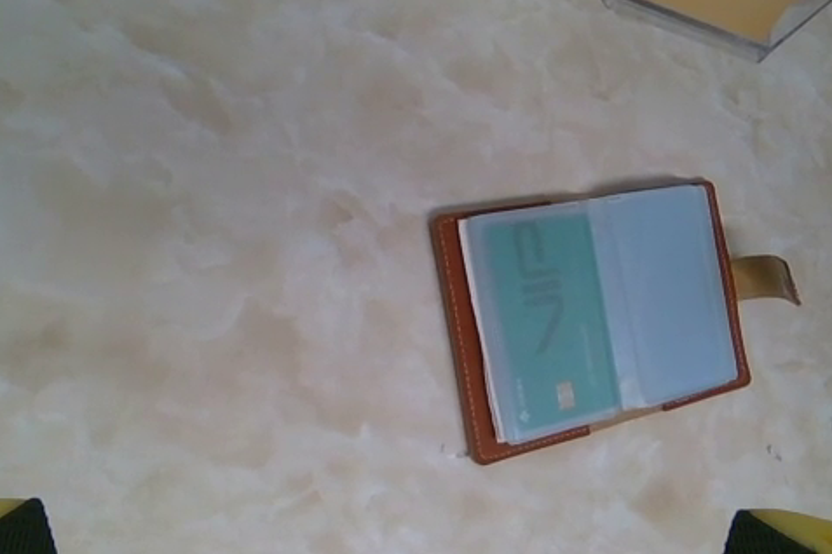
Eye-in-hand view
Hit the teal credit card at (543, 309) from its right side, as seen in the image: would it move toward the picture's middle? yes
Which side edge of the image is the card holder at (595, 321) close to, right or left? right
